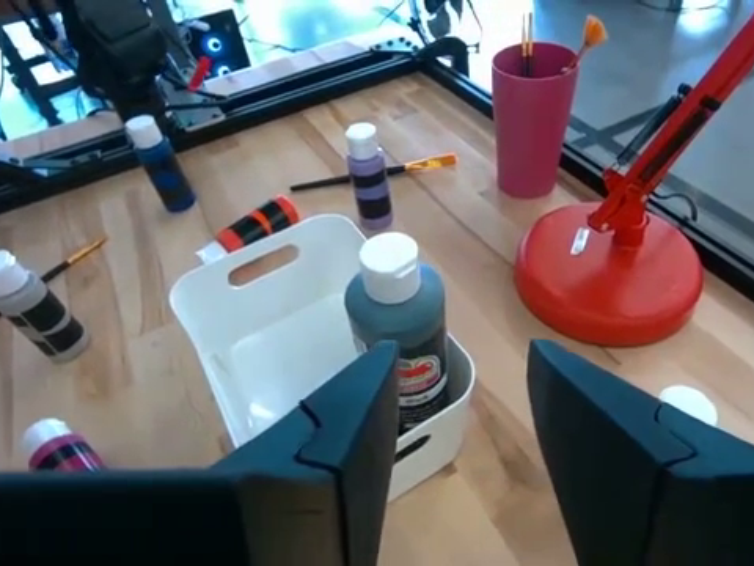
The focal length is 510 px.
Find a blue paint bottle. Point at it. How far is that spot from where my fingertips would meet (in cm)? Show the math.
Where the fingertips would meet: at (475, 365), depth ≈ 10.9 cm
Blue paint bottle: at (154, 151), depth ≈ 50.0 cm
Ahead = object depth - fingertip depth = 50.0 - 10.9 = 39.1 cm
Right of the fingertips ≈ -27.7 cm
Down from the fingertips ≈ -14.2 cm
Total distance = √(ahead² + right² + down²) = √(39.1² + (-27.7)² + (-14.2)²) = 50.0 cm
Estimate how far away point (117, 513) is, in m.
0.035
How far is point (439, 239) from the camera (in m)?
0.483
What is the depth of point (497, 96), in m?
0.454
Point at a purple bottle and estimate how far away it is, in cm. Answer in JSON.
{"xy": [368, 165], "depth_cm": 45.1}
